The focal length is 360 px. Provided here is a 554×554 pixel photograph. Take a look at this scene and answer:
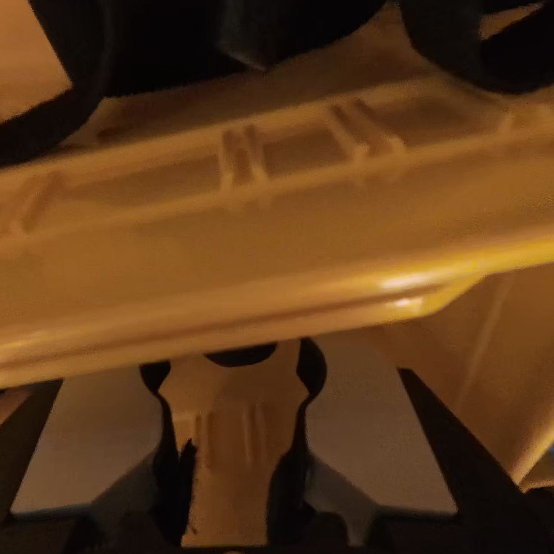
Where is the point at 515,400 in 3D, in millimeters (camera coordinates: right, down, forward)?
(55, 30, 88)

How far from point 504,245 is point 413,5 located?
1.83 inches

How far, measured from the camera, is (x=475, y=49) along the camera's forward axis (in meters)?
0.065

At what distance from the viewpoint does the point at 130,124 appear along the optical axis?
0.094 meters

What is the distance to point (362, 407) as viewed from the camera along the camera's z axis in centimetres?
8.1

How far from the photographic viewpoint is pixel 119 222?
6.4 cm

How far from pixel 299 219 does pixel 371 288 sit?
16 mm

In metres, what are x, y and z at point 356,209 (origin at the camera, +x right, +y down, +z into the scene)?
(0.011, -0.009, 0.058)

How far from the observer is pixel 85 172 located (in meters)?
0.080

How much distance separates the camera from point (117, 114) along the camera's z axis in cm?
10.0

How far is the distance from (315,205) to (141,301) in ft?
0.100

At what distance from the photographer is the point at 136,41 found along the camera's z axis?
8.9cm

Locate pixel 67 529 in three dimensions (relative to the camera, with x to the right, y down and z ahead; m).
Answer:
(-0.034, 0.041, 0.050)

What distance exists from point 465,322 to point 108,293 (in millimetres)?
88

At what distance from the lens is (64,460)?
61 millimetres

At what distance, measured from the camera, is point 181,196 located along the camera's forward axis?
0.067 m
